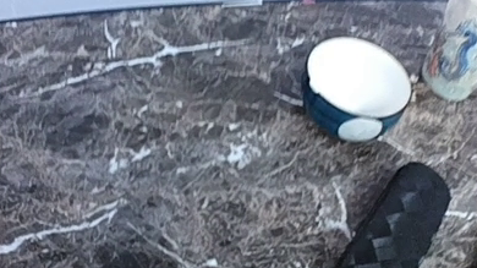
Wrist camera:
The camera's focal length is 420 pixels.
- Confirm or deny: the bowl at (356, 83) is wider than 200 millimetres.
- Nope.
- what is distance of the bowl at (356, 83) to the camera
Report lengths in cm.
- 40.1 centimetres.
